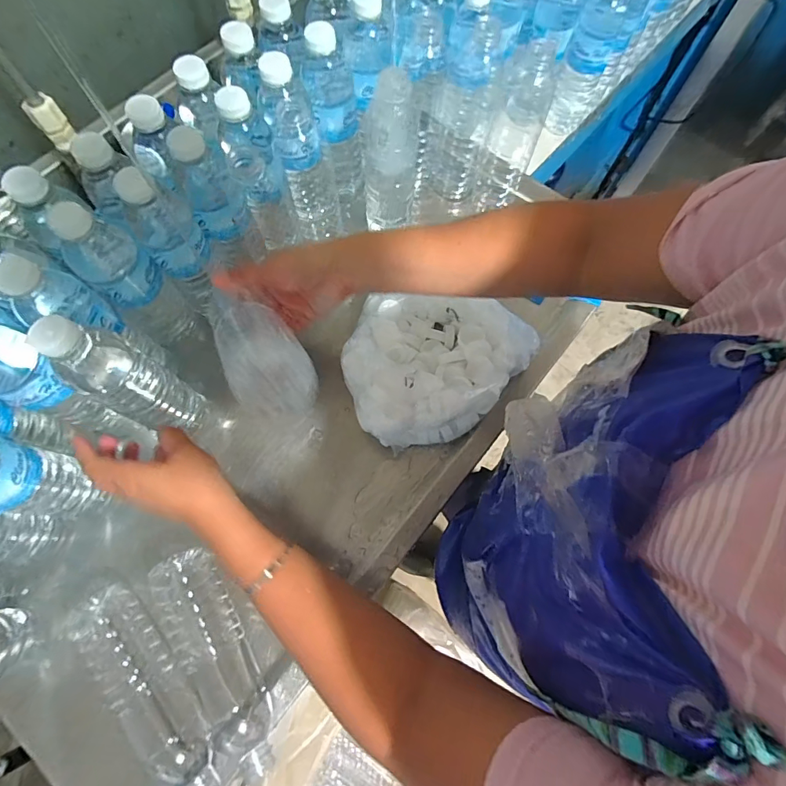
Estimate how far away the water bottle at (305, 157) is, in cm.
50.7
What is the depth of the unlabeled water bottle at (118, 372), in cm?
41.4
